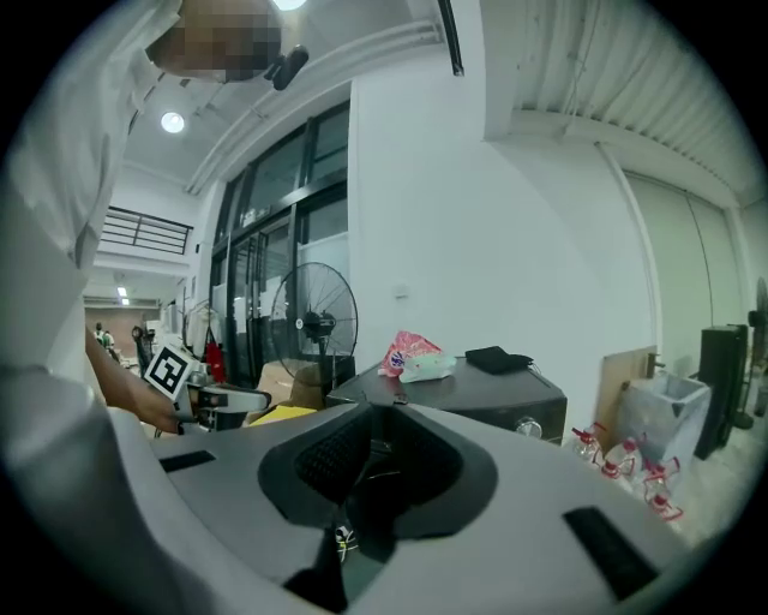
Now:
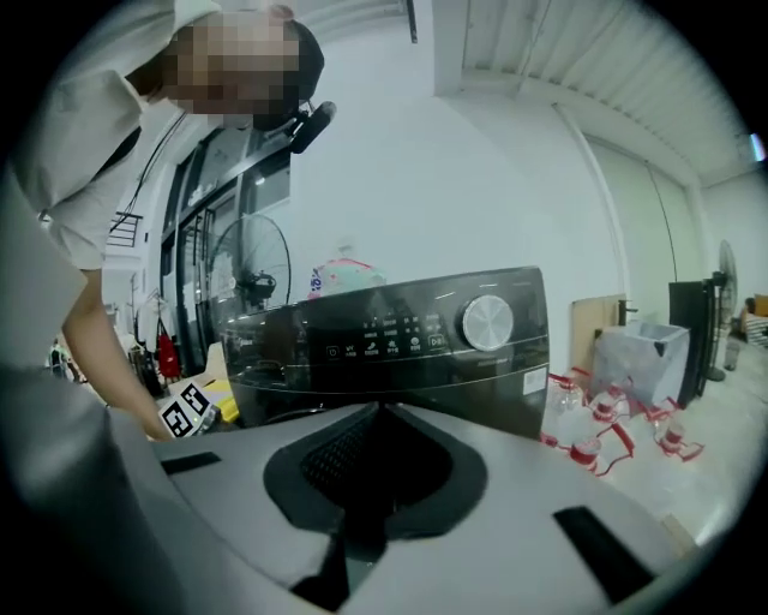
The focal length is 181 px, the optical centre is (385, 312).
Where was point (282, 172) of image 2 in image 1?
[336, 205]
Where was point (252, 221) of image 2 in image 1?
[306, 250]
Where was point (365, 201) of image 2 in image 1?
[421, 252]
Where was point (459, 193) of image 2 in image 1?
[509, 250]
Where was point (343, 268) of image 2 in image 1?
[424, 358]
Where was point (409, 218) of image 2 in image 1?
[462, 272]
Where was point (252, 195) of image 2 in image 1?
[306, 224]
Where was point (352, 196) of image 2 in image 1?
[408, 246]
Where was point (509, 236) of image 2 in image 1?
[553, 293]
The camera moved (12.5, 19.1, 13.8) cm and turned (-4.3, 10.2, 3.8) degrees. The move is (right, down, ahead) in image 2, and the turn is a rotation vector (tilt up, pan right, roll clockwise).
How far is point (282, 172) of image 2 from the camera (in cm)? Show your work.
Same point in image 1: (336, 205)
Lens distortion: too large to triangulate
Depth ≈ 151.4 cm
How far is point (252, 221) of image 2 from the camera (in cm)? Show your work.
Same point in image 1: (306, 250)
Lens distortion: too large to triangulate
Depth ≈ 155.7 cm
